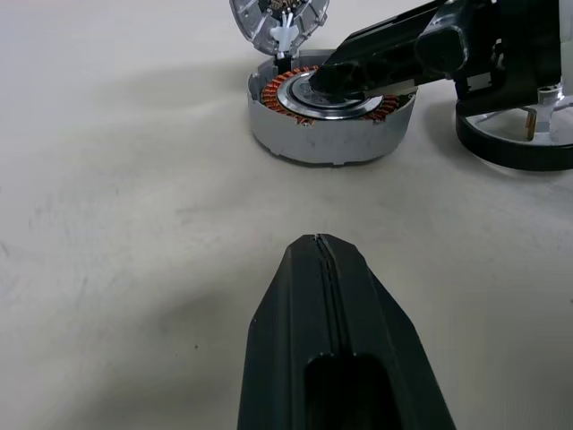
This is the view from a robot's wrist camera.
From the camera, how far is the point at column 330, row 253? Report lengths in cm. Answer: 7.9 centimetres
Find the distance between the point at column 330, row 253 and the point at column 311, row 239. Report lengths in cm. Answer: 1.1 centimetres
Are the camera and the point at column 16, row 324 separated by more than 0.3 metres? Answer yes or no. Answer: No
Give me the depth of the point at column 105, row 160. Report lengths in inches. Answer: 7.6 inches
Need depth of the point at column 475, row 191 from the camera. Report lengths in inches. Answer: 6.8 inches
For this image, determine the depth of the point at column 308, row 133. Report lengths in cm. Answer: 17.5 centimetres
